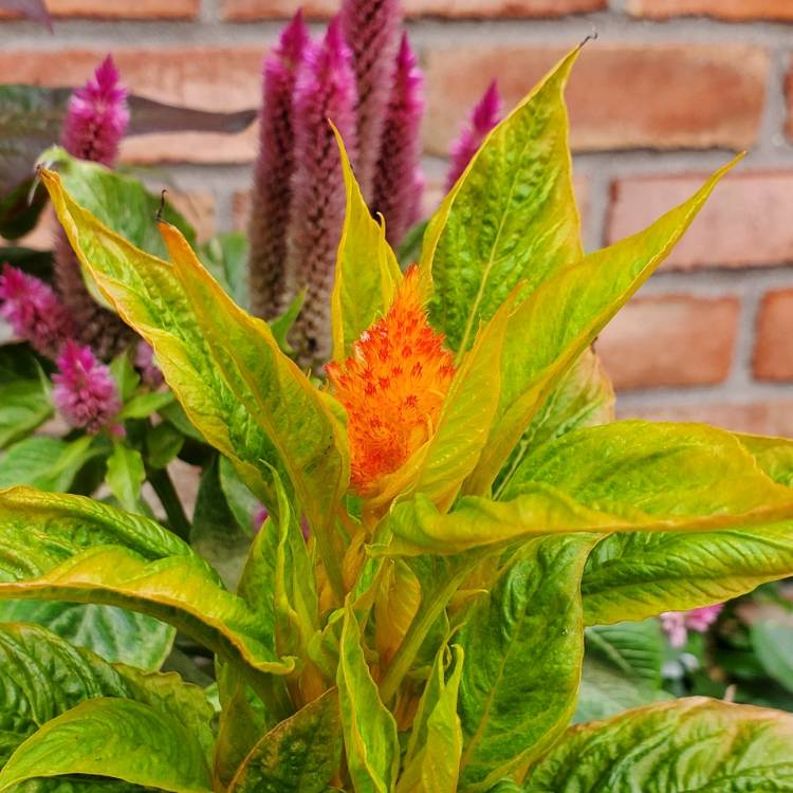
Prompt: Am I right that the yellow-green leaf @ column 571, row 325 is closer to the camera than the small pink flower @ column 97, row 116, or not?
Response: yes

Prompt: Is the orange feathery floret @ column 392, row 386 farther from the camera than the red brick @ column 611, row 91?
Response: no

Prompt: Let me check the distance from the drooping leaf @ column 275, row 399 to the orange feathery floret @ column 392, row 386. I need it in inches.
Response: around 1.2 inches

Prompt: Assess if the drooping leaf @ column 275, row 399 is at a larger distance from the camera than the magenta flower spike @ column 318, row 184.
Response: no

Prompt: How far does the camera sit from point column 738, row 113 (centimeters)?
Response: around 99.0 centimeters

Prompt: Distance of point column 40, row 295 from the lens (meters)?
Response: around 0.611 meters

